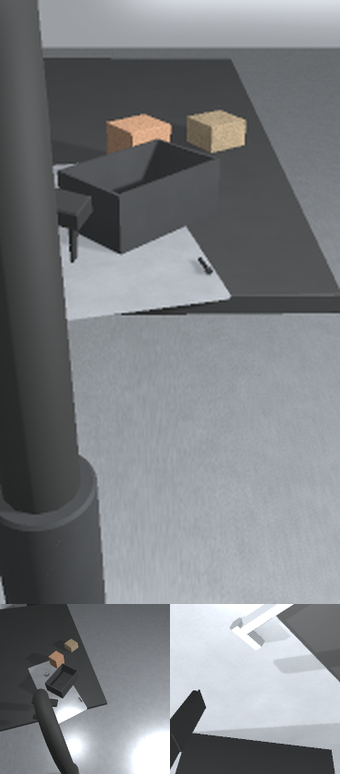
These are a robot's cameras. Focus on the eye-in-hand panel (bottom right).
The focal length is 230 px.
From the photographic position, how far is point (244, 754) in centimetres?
20.8

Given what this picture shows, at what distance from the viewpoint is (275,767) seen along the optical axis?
0.21 metres

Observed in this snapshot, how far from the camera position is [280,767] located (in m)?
0.21

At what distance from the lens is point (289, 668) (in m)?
0.14

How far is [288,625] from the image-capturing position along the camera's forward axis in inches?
4.65

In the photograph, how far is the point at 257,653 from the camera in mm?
134

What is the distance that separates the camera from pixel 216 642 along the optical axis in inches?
5.14

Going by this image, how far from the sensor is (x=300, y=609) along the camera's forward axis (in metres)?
0.11
